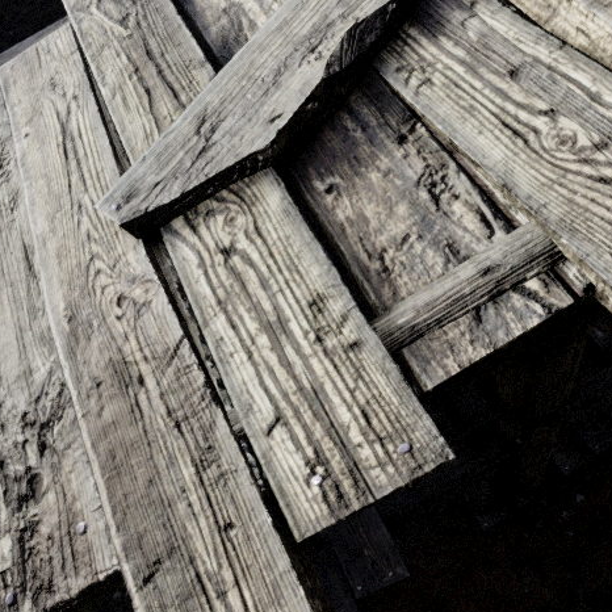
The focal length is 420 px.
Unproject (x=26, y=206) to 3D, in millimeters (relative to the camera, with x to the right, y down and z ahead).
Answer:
(-1228, -432, 1906)

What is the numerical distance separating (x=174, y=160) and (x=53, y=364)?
2.87 ft

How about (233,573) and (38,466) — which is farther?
(38,466)

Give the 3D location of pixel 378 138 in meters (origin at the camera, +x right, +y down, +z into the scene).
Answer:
(0.26, -0.58, 1.49)

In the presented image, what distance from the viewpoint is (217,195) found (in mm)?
1536

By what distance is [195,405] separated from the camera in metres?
1.31

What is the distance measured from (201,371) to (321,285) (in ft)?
1.53

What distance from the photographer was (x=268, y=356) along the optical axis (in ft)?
4.19

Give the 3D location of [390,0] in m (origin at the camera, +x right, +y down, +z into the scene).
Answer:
(0.30, -1.08, 1.54)

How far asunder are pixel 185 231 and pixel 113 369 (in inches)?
21.4

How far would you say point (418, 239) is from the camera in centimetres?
131

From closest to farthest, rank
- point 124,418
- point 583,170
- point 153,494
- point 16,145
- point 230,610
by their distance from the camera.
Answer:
point 230,610
point 583,170
point 153,494
point 124,418
point 16,145

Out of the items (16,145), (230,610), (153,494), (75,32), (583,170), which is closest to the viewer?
(230,610)

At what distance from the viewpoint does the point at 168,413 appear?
1.33m

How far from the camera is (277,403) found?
1.23m

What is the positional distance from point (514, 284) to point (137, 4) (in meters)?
2.14

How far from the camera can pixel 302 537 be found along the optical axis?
1.10 m

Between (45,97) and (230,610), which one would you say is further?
(45,97)

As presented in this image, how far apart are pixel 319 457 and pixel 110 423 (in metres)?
0.72

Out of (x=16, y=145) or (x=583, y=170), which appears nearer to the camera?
(x=583, y=170)

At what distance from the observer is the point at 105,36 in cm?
206

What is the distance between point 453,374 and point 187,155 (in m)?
1.21

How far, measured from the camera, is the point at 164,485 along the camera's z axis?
4.10 ft
